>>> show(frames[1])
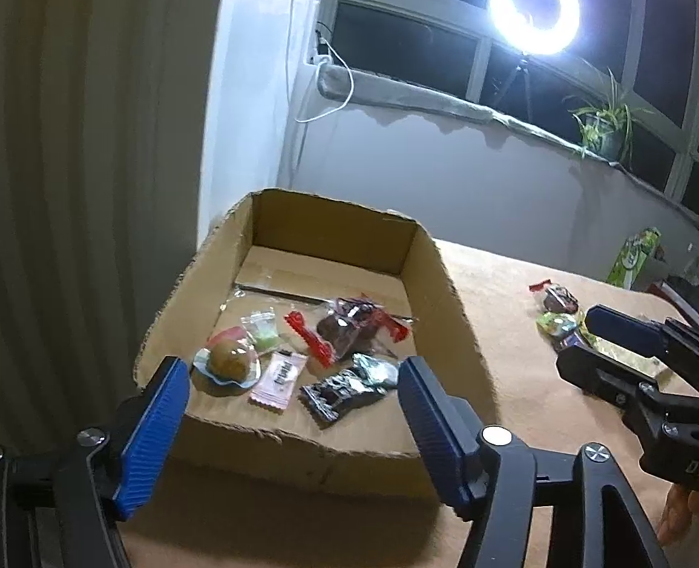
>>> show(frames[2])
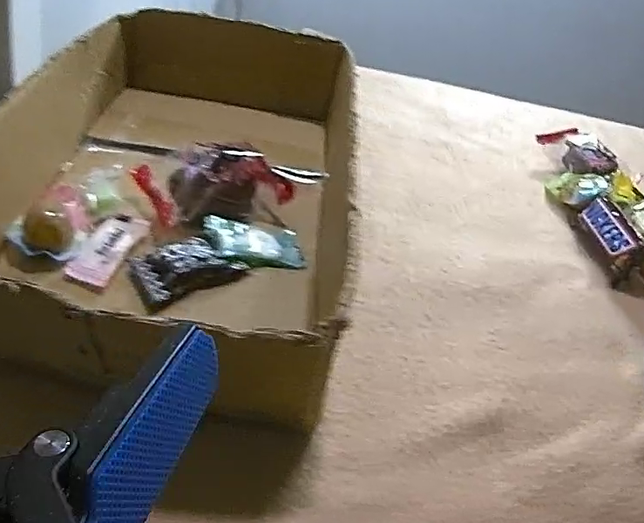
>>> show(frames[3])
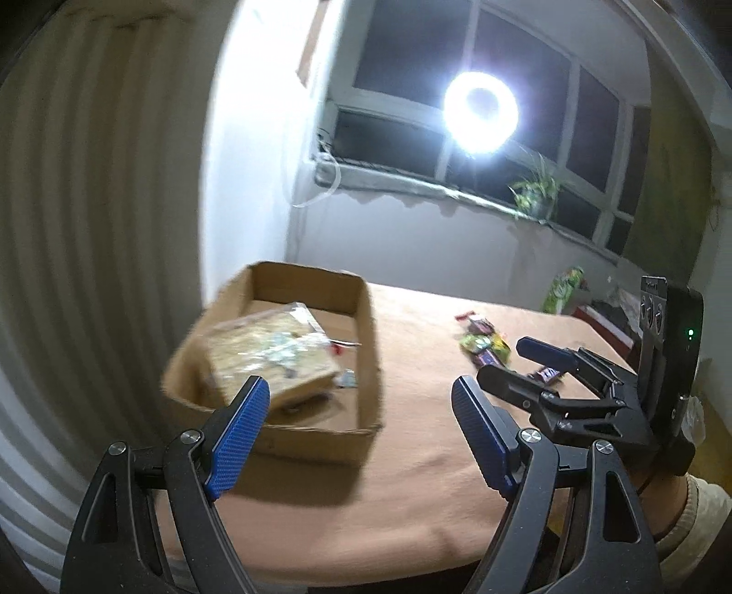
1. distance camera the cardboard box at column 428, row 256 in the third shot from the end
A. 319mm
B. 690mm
A.
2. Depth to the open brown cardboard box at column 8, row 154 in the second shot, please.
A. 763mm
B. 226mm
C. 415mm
B.
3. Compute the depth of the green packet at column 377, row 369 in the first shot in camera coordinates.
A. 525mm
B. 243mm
B.
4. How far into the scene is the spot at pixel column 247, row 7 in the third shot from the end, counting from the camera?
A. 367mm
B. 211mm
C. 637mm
B.
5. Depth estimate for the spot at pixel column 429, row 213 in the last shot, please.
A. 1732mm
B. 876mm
B.
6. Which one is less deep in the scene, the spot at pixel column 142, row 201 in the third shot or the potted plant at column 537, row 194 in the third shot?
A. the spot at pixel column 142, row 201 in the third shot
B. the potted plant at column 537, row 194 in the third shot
A.
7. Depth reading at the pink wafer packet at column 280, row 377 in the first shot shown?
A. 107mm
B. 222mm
B.
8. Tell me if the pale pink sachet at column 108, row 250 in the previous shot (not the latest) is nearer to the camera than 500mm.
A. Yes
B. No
A.
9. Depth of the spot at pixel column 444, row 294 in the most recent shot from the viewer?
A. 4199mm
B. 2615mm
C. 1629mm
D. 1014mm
D.
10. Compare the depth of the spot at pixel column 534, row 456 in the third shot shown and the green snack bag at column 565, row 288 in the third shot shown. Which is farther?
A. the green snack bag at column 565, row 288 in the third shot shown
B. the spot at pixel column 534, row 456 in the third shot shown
A.
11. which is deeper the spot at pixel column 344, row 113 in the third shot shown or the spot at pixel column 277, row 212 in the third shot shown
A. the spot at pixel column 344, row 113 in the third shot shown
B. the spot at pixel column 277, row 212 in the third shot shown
A.
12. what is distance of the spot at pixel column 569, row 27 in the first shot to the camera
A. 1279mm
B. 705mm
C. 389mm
B.
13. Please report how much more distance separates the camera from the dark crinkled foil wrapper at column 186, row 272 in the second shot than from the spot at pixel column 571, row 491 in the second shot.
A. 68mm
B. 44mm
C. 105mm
B.
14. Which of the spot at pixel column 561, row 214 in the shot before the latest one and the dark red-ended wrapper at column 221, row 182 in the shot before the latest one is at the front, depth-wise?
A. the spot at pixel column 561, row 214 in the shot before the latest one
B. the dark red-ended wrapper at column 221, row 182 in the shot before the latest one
B.
